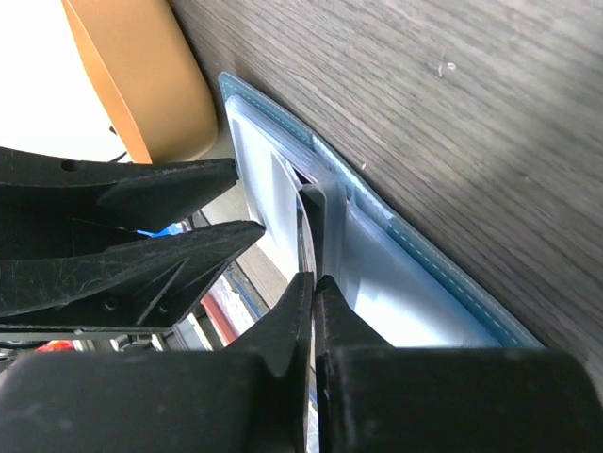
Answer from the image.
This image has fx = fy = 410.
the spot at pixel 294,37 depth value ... 124 mm
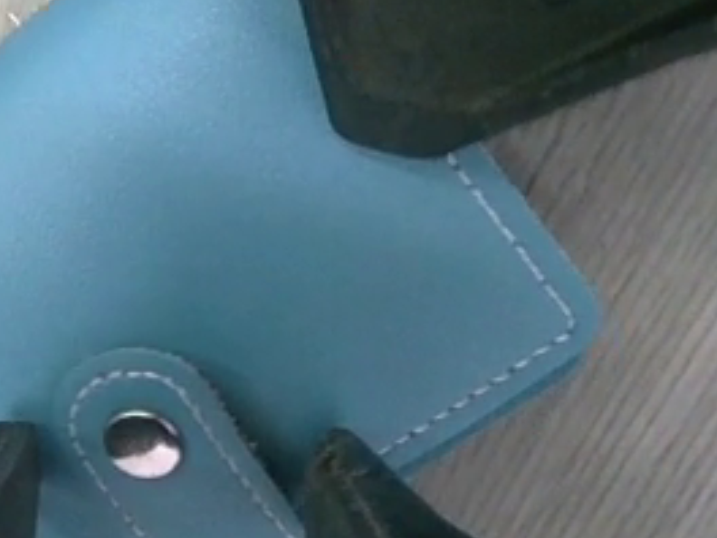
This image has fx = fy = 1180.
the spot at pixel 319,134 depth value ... 136 mm
